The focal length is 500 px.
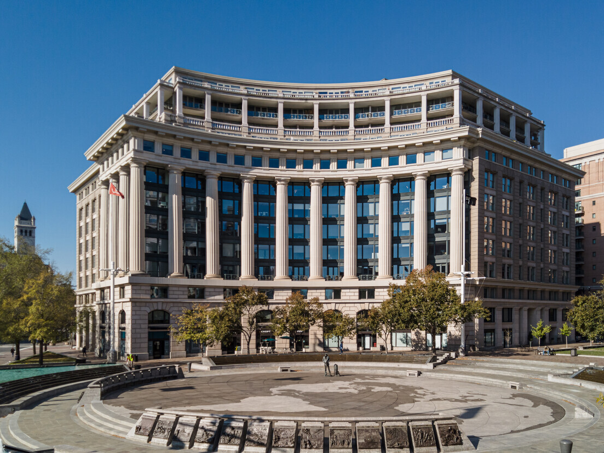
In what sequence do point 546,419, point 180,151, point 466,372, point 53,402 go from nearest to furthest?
point 546,419 → point 53,402 → point 466,372 → point 180,151

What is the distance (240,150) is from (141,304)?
83.5 ft

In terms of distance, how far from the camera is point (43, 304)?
60384mm

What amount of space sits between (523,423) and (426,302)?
30.8 metres

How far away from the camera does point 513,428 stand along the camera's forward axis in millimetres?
23637

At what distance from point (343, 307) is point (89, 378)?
37844 millimetres

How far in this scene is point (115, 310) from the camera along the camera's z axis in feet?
225

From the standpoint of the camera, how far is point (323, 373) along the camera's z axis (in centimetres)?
4565

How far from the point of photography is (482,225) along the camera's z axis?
68.9m

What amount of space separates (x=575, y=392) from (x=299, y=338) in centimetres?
4192

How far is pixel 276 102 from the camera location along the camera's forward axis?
7684 centimetres

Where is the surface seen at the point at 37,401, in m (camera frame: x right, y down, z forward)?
(-16.54, 10.96, 31.51)

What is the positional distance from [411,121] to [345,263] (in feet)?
82.8

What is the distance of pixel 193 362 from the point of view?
180 ft

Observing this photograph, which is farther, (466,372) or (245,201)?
(245,201)

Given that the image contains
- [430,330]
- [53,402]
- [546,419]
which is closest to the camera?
[546,419]

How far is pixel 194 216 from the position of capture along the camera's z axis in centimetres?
7062

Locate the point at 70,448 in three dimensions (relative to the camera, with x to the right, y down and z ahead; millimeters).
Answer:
(-9239, 8895, 20106)

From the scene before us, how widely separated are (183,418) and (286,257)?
51.7m

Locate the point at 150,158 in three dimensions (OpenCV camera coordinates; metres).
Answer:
(-20.08, -9.08, 66.27)

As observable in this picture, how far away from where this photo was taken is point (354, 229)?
7305 cm

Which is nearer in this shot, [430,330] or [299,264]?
[430,330]

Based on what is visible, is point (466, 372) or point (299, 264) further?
point (299, 264)
